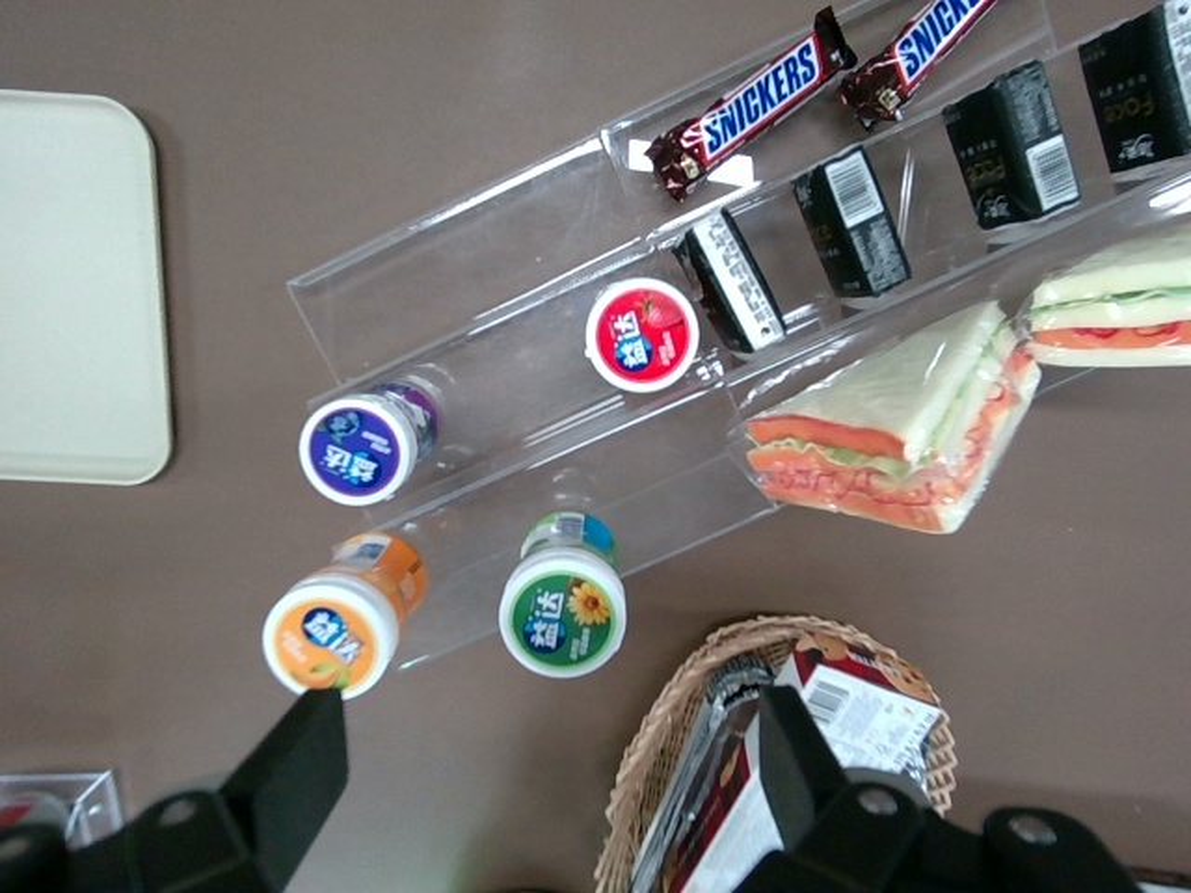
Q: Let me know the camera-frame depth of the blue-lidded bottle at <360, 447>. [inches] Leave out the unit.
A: 14
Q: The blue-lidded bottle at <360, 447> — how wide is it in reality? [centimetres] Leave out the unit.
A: 5
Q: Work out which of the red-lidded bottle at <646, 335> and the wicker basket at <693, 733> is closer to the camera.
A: red-lidded bottle
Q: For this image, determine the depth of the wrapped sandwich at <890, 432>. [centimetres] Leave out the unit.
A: 27
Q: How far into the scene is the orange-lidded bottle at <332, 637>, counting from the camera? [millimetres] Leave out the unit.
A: 307
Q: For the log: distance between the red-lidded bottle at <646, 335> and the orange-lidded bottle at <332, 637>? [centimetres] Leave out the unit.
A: 20
